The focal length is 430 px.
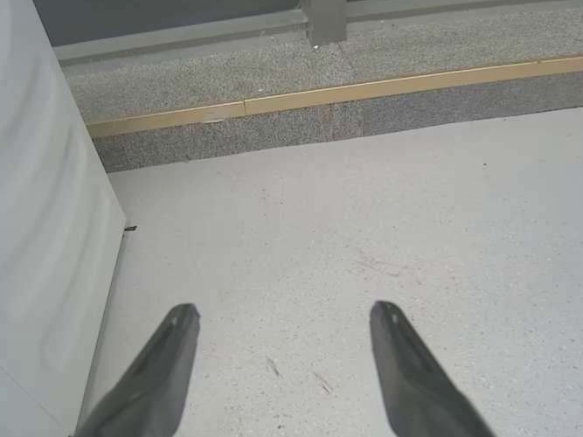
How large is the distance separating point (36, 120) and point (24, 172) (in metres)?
0.078

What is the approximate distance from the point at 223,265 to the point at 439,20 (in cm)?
85.6

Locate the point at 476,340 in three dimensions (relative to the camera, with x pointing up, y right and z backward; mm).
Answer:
(-161, 244, -555)

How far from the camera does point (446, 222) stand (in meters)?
0.734

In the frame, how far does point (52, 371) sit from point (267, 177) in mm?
530

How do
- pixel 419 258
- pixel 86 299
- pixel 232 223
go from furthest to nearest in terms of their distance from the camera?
pixel 232 223 > pixel 419 258 > pixel 86 299

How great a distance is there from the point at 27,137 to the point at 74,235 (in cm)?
14.0

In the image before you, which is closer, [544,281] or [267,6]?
[544,281]

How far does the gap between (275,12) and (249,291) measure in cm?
73.1

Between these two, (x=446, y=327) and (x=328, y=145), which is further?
(x=328, y=145)

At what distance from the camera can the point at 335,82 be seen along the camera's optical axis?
35.96 inches

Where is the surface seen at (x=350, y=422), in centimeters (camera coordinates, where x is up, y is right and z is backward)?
(-23.9, 6.9, -48.3)

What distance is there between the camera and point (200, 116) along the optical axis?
88.9cm

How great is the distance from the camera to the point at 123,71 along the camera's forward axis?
1029 millimetres

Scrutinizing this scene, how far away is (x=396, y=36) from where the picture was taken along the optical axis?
3.480ft

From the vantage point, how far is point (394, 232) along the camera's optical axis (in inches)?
28.51

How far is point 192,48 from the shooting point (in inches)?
40.94

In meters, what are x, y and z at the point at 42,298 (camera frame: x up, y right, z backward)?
(-0.090, -0.279, -0.467)

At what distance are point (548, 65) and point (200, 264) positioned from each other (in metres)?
0.822

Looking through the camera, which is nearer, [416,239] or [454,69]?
[416,239]

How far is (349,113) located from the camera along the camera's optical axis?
3.038ft

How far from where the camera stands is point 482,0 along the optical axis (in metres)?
1.111

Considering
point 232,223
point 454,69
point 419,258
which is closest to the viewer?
point 419,258
